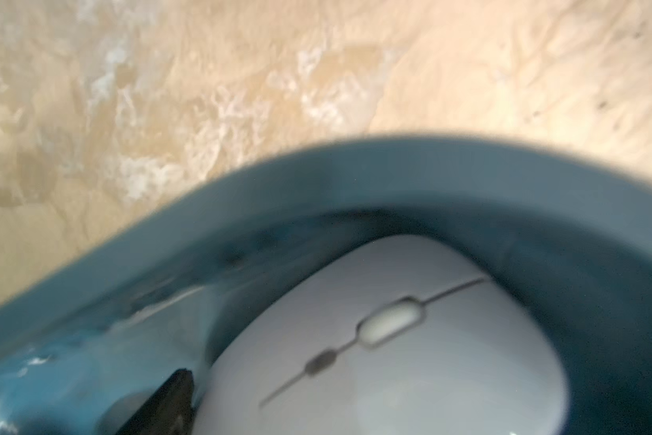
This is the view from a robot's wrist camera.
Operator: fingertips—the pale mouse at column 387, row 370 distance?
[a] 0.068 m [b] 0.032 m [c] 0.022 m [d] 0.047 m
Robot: [d]
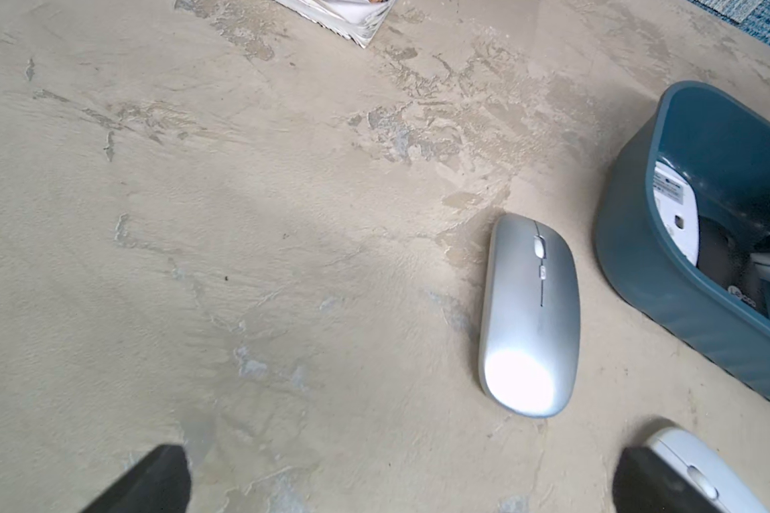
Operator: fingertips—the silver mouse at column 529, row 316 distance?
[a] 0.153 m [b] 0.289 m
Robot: [a]
